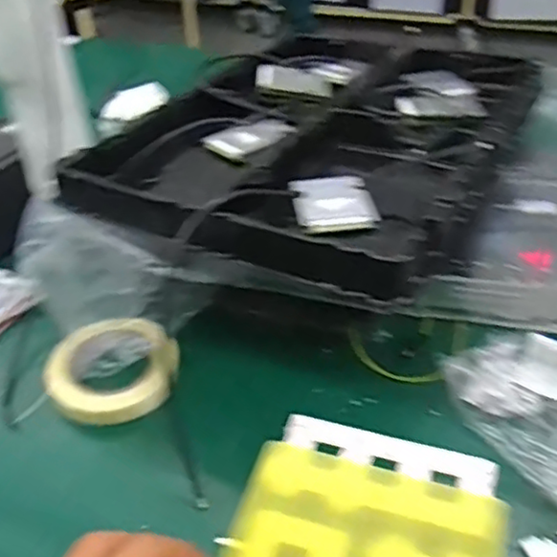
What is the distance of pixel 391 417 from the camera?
0.59m

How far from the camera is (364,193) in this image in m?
0.59

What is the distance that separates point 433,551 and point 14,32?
0.57 metres

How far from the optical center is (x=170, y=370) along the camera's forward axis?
616 mm

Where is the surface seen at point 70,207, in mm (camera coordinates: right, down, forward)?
(-193, -66, 616)

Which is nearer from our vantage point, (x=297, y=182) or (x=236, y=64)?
(x=297, y=182)

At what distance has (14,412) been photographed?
599 millimetres

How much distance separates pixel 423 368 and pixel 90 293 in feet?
1.08

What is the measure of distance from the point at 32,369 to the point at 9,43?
31.3cm

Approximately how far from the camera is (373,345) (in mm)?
652

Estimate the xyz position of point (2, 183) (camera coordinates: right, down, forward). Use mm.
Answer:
(-307, -106, 737)

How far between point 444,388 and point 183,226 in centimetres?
27.9

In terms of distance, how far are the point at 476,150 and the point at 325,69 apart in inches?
12.74

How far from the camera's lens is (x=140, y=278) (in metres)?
0.65

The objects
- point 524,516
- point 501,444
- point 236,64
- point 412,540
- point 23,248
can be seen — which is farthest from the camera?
point 236,64

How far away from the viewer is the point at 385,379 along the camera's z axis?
2.066ft

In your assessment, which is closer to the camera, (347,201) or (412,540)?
(412,540)

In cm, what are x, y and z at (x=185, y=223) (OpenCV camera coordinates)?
(-7.3, -4.3, 52.0)

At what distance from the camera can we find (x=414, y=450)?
0.40m

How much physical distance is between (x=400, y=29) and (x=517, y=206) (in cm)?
228.7

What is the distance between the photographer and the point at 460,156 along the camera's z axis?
58.3cm

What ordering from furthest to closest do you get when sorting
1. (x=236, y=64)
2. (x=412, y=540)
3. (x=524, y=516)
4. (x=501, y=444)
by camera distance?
(x=236, y=64), (x=501, y=444), (x=524, y=516), (x=412, y=540)

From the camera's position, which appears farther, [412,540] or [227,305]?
[227,305]
